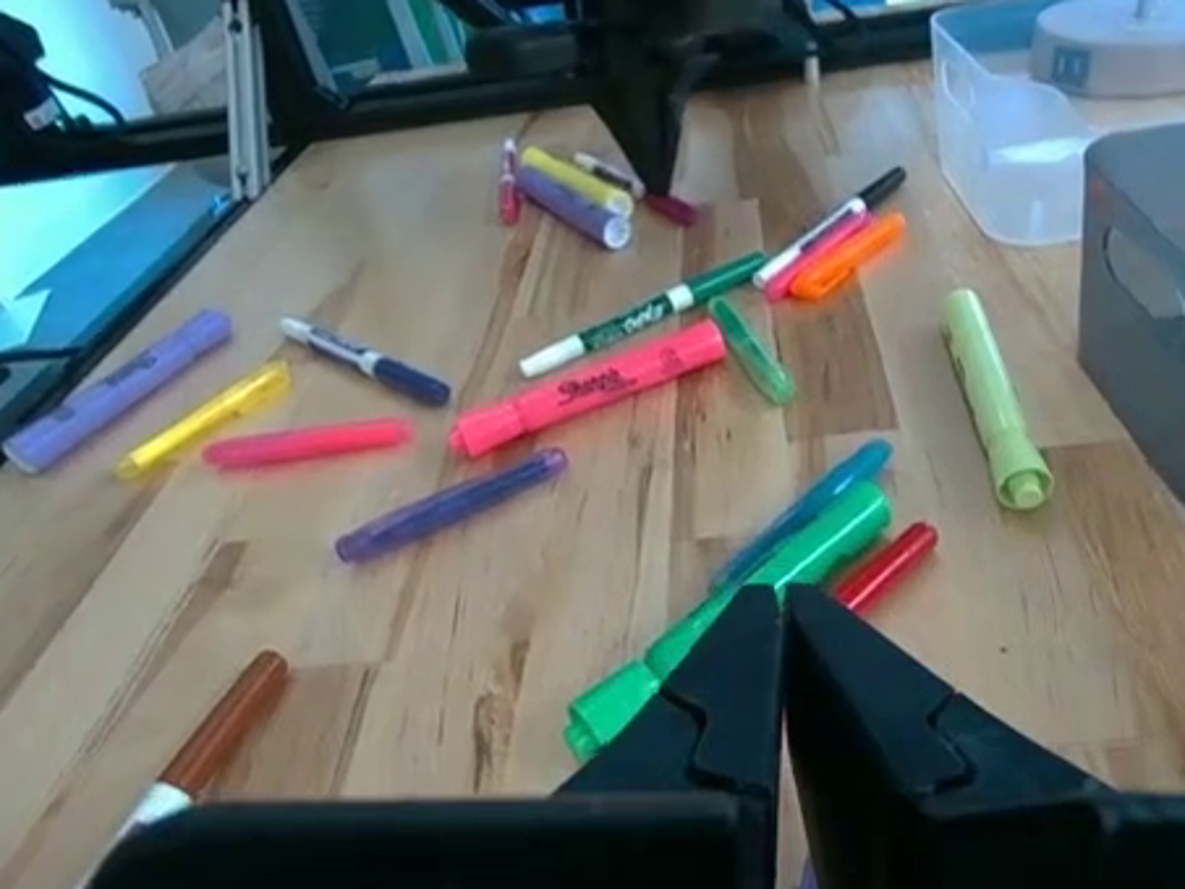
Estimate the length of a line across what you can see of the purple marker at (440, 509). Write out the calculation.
Actual span ~ 8.9 cm
Edges: (340, 555), (564, 454)
Span in pixels = sqrt((564 - 340)**2 + (555 - 454)**2) = 246 px
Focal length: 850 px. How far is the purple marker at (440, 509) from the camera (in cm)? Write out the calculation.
Distance = focal length * actual span / span in pixels = 850 * 8.9 / 246 = 30.8 cm
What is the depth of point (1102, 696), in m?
0.23
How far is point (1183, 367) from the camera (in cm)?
26.2
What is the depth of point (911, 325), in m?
0.38
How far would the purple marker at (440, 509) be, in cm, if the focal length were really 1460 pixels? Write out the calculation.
Distance = focal length * actual span / span in pixels = 1460 * 8.9 / 246 = 52.8 cm
